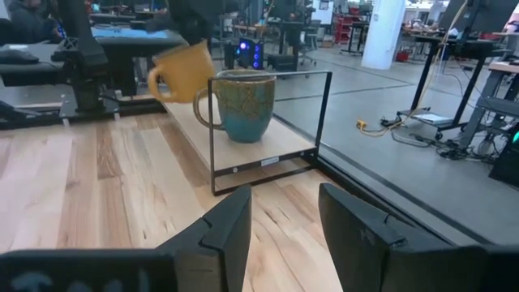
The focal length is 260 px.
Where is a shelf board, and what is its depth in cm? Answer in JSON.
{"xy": [281, 142], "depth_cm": 49.4}
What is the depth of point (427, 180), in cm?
214.6
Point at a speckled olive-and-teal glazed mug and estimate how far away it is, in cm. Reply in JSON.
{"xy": [244, 94], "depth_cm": 41.7}
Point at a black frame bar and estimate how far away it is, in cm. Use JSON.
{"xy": [309, 154], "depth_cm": 49.6}
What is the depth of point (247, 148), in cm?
46.2
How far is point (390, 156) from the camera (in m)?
2.481
